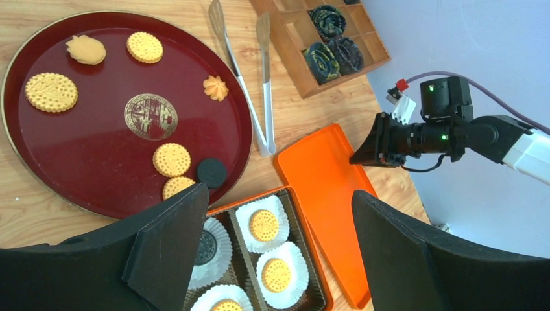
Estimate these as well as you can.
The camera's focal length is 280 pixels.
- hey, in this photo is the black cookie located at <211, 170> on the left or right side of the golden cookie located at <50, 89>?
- Right
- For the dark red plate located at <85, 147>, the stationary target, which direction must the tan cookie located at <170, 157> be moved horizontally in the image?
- Left
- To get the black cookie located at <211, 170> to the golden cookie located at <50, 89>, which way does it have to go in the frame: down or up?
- Up
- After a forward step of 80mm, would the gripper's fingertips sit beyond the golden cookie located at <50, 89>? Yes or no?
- No
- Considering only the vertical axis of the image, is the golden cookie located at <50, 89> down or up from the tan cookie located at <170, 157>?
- Up
